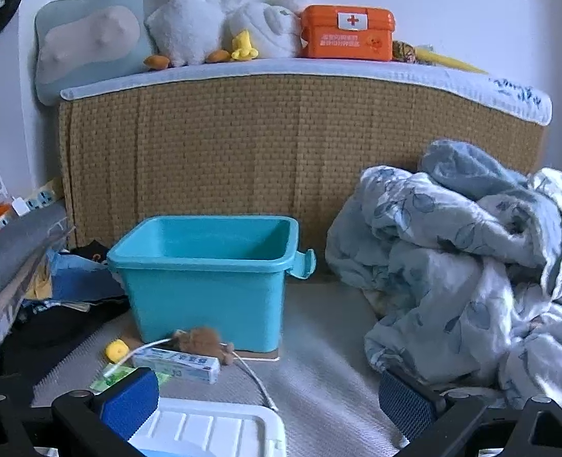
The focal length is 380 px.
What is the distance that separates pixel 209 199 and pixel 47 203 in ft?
1.348

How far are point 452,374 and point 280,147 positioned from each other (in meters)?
0.531

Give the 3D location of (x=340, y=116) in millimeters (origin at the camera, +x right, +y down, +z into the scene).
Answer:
(121, -228, 746)

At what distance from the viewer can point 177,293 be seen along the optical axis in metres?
0.489

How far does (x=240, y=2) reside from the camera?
773 mm

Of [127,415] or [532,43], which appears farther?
[532,43]

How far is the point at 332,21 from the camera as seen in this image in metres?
0.717

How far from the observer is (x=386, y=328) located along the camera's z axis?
51.3 cm

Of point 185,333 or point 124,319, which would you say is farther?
point 124,319

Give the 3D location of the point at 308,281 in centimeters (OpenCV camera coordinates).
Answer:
(5.2, 10.1, 72.4)

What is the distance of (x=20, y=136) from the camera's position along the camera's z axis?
75.1 cm

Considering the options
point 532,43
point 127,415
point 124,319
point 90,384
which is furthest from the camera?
point 532,43

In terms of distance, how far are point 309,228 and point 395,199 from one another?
0.920 ft

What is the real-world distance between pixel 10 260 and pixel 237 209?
45.7 cm

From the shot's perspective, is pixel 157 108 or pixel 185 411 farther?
pixel 157 108

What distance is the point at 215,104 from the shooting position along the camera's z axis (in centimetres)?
73.5

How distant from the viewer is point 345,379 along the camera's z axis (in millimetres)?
464

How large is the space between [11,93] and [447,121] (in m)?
1.008

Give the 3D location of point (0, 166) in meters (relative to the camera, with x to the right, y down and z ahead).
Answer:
(-0.694, -0.183, 0.761)

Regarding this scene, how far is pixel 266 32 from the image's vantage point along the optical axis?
74.3 cm

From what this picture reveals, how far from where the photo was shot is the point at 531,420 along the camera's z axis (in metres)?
0.066

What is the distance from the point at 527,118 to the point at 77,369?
3.372 ft

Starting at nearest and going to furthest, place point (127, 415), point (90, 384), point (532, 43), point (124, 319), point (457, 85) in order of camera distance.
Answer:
point (127, 415)
point (90, 384)
point (124, 319)
point (457, 85)
point (532, 43)
